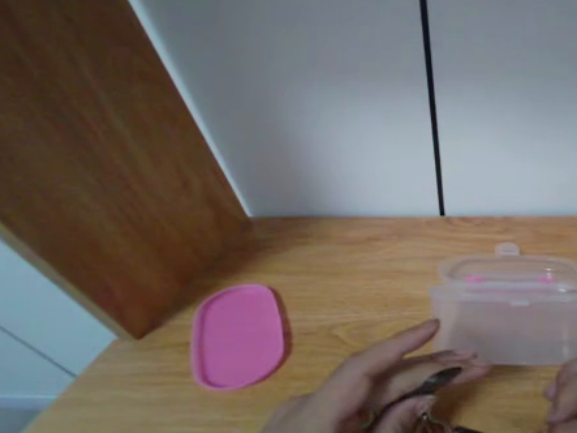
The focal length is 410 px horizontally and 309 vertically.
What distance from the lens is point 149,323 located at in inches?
16.49

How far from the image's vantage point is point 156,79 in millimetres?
407

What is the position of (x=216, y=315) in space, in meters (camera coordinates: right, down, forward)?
(-0.054, 0.108, 0.397)

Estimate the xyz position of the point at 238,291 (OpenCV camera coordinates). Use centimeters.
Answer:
(-4.0, 8.7, 41.2)

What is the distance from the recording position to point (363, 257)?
0.424 meters

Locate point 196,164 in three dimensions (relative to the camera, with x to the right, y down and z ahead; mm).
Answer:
(-82, -67, 456)

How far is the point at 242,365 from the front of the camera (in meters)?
0.345

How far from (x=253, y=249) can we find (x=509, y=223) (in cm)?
27.9

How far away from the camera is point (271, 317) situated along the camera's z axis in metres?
0.374

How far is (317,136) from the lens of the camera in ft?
1.494

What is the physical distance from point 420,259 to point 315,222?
155 mm

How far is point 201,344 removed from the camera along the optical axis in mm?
375

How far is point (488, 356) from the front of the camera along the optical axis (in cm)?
27.9

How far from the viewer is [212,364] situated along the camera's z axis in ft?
1.165

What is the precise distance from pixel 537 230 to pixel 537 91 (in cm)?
19.2
